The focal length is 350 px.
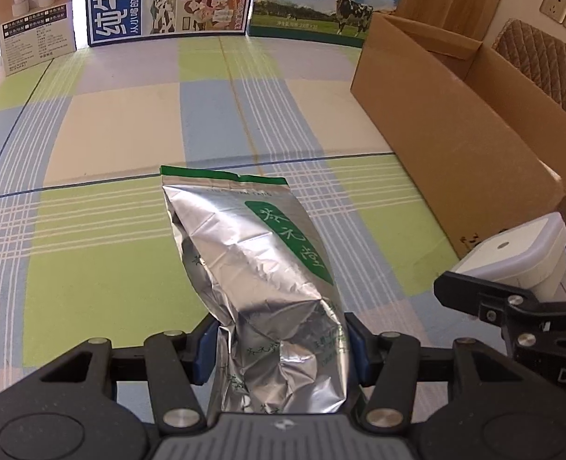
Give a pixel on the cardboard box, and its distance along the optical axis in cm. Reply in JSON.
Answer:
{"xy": [467, 134], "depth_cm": 26.8}

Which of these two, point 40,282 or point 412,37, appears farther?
point 412,37

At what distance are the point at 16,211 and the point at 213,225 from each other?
0.784 feet

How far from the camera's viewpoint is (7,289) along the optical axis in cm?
20.4

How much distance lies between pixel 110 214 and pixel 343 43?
1.781 feet

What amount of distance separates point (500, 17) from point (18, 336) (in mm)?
1242

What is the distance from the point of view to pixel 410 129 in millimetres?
351

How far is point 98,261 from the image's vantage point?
23.9 cm

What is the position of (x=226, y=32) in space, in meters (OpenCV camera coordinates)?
(-0.100, -0.347, 0.534)

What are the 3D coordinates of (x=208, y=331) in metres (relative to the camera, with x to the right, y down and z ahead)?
(-0.027, 0.036, 0.119)

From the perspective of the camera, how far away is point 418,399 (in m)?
0.206

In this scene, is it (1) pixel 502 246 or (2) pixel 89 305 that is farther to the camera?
(2) pixel 89 305

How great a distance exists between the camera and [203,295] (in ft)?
0.445

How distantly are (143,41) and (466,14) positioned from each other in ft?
2.797

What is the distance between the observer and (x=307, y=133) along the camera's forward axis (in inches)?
15.15

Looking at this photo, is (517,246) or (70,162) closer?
(517,246)

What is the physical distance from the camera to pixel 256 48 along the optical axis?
52.2 centimetres

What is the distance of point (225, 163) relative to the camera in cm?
33.0
